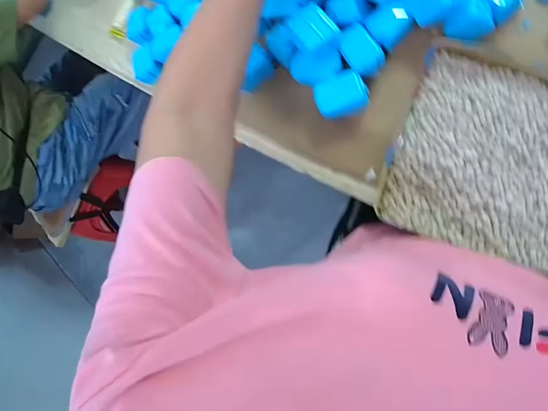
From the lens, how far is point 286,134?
505mm

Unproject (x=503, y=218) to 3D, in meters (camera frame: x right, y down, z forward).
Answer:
(0.238, 0.019, 0.350)

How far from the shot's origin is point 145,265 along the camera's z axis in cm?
22.7

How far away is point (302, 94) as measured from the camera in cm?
49.3

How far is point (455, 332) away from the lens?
0.731ft

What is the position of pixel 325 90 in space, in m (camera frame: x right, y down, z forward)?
(0.058, -0.136, 0.435)

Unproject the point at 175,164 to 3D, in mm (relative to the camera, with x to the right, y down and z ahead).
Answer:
(-73, -27, 271)

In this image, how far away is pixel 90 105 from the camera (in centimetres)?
93.8

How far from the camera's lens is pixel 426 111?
39.3 centimetres

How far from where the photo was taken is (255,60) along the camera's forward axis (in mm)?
460

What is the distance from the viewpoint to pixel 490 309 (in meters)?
0.240

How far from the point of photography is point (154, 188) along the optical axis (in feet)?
0.842

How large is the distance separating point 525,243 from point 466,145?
0.420 feet
